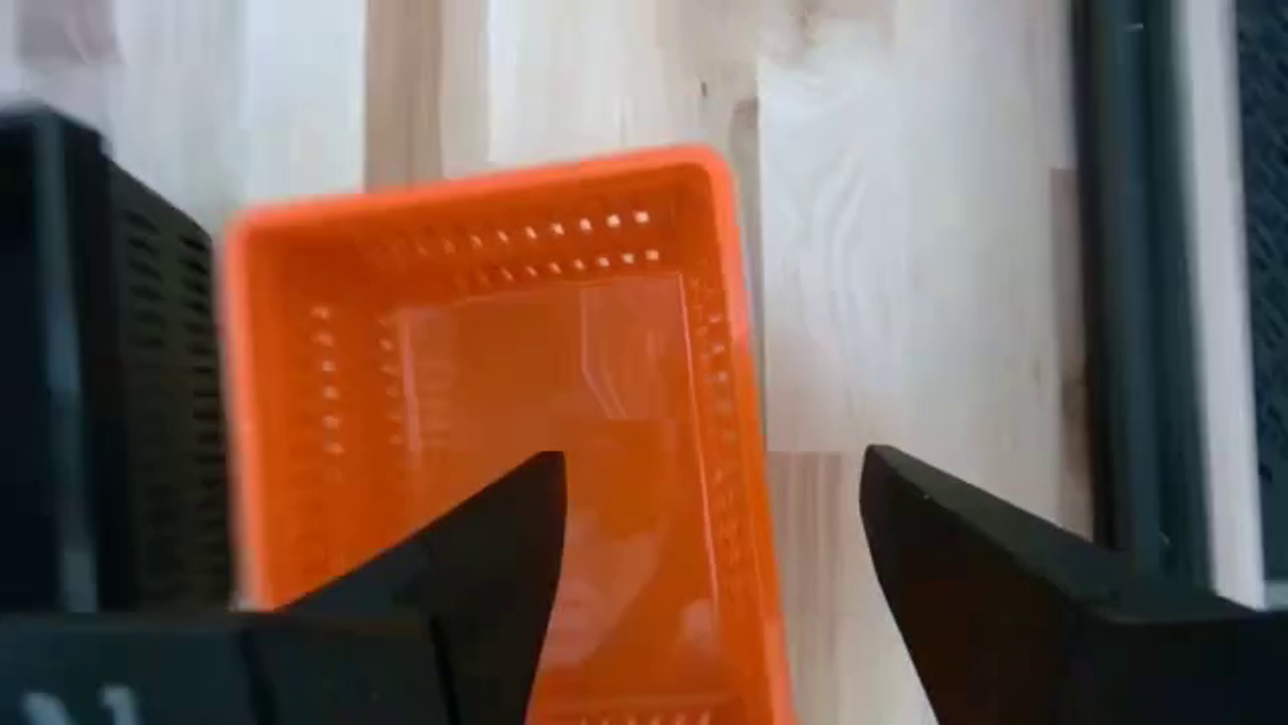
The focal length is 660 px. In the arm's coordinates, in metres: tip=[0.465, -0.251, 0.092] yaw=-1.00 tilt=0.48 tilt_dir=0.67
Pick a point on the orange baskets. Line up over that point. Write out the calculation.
Orange baskets: pixel (504, 383)
Where the gripper would land: (696, 462)
Error right in the image ≈ -0.060 m
Error up in the image ≈ 0.023 m
Image right, in the arm's axes = (cos(yaw), sin(yaw)) = (cos(-1.00), sin(-1.00)) = (0.540, -0.841)
Image up, in the arm's axes = (-sin(yaw), cos(yaw)) = (0.841, 0.540)
Move = error right × image right + error up × image up = -0.060 × (0.540, -0.841) + 0.023 × (0.841, 0.540) = (-0.013, 0.063) m
Target = tip + move = (0.465, -0.251) + (-0.013, 0.063) = (0.452, -0.188) m
Distance to move = √((-0.013)² + 0.063²) = 0.064 m
Lined up to begin with (within 0.02 m)? 0.064 ≥ 0.02, so no
